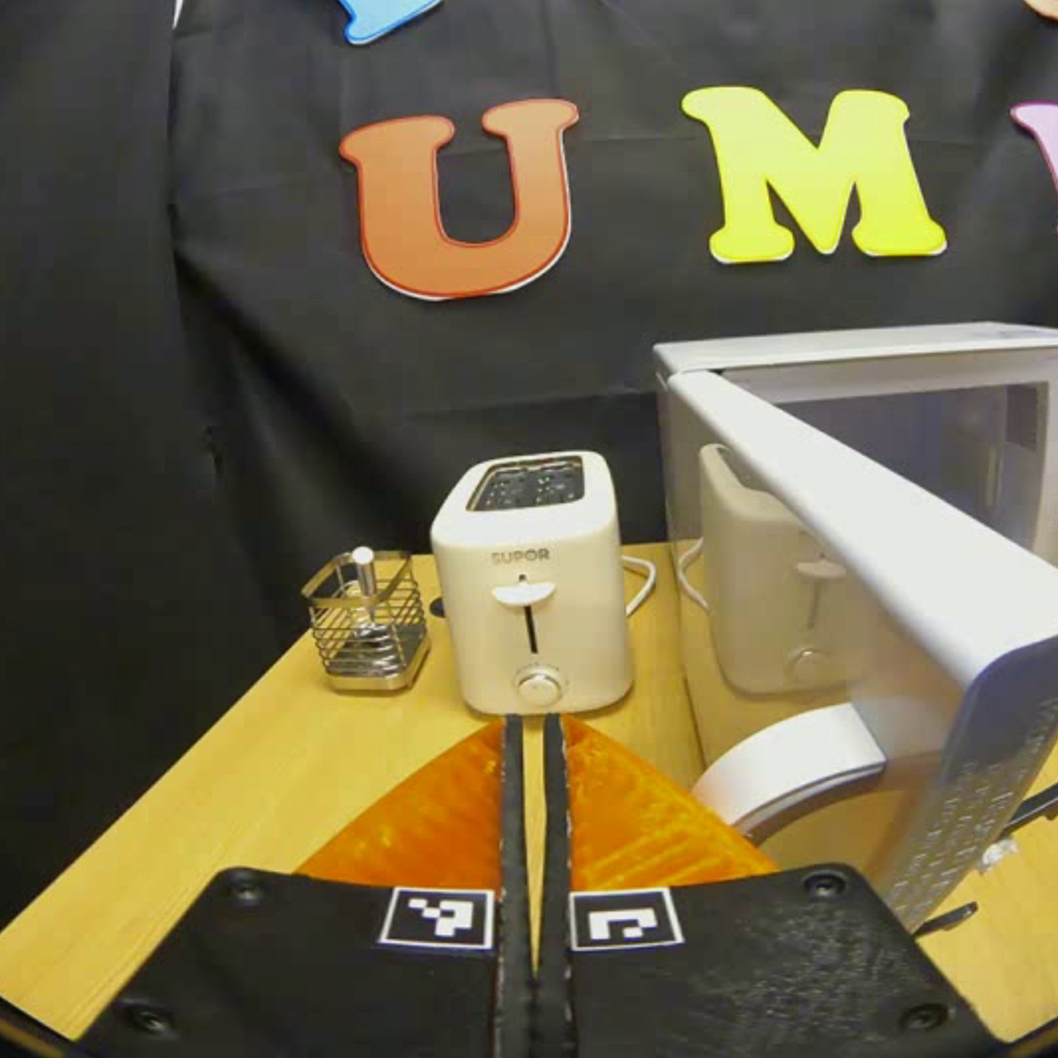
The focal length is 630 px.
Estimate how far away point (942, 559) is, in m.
0.112
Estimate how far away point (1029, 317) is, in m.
0.689
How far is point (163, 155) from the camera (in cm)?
62.2
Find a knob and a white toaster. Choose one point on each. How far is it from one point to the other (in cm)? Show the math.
Knob: pixel (537, 682), depth ≈ 37.1 cm
White toaster: pixel (529, 533), depth ≈ 35.9 cm
Offset in the image plane ≈ 11.0 cm
Depth offset = 37.1 - 35.9 = 1.2 cm
Straight-line distance = √(offset in the image plane² + depth offset²) = √(11.0² + 1.2²) = 11.1 cm
